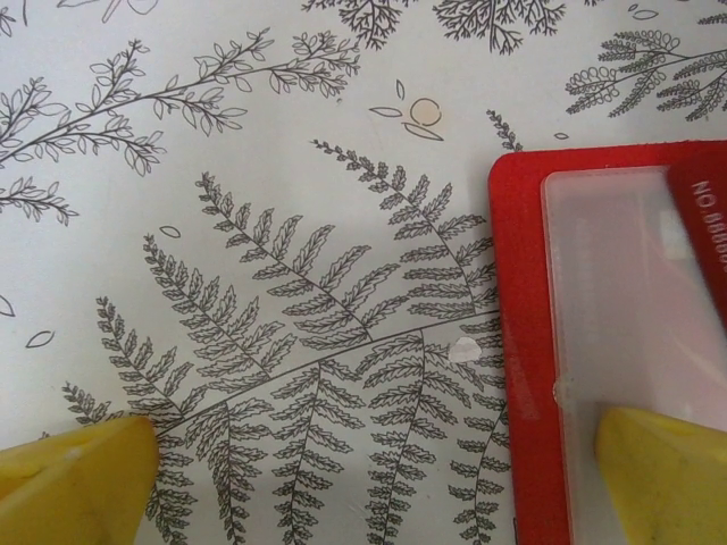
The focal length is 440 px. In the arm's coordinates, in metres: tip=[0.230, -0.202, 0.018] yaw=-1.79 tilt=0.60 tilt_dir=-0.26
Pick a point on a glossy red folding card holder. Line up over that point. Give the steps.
Glossy red folding card holder: pixel (611, 317)
Where the gripper would land: (375, 429)
Gap right in the image ≈ 0.053 m
Gap up in the image ≈ 0.024 m
Image right, in the arm's axes = (cos(yaw), sin(yaw)) = (cos(-1.79), sin(-1.79)) = (-0.217, -0.976)
Image up, in the arm's axes = (-sin(yaw), cos(yaw)) = (0.976, -0.217)
Move = gap right * image right + gap up * image up = 0.053 * (-0.217, -0.976) + 0.024 * (0.976, -0.217) = (0.012, -0.057) m
New position = tip + move = (0.230, -0.202) + (0.012, -0.057) = (0.242, -0.259) m
Distance to move = sqrt(0.012^2 + (-0.057)^2) = 0.058 m
Lined up before the move (within 0.02 m)? 0.058 >= 0.02, so no
